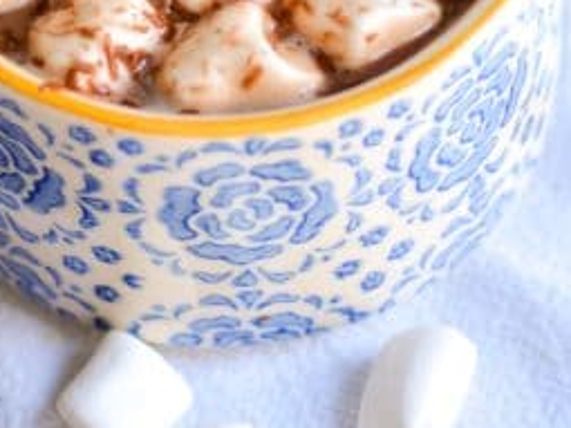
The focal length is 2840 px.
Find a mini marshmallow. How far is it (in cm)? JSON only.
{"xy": [238, 66], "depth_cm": 37.3}
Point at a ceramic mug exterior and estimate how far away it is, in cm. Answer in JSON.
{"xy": [222, 173], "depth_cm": 37.1}
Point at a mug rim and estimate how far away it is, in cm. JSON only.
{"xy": [265, 115], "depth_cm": 36.7}
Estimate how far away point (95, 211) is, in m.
0.382
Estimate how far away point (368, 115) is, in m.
0.368
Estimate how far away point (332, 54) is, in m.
0.378
